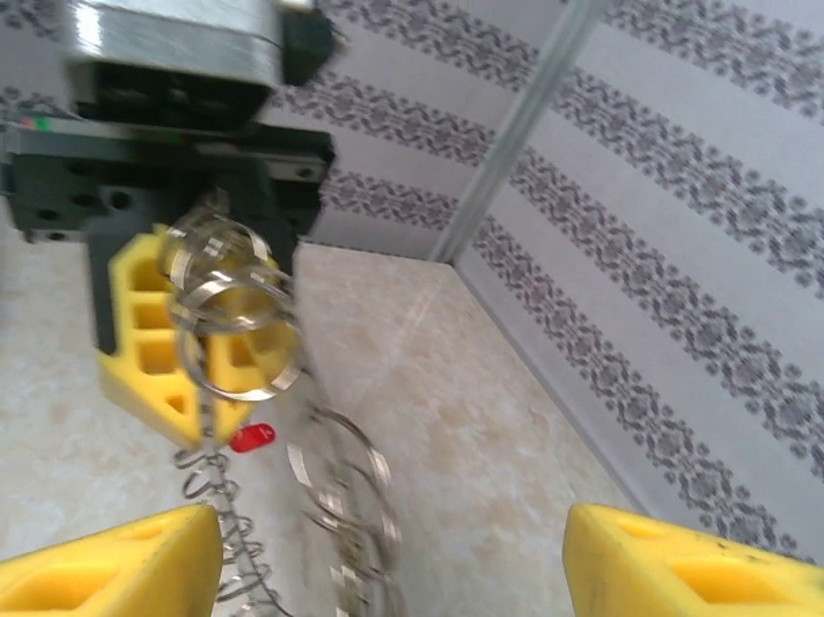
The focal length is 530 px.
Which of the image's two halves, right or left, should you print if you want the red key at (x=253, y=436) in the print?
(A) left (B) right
(A) left
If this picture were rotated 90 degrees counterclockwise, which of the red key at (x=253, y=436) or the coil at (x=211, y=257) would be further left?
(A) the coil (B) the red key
(A) the coil
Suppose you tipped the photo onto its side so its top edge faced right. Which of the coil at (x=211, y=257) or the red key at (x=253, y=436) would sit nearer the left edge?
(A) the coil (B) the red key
(B) the red key
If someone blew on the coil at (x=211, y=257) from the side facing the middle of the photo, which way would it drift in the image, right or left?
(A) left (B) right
(A) left
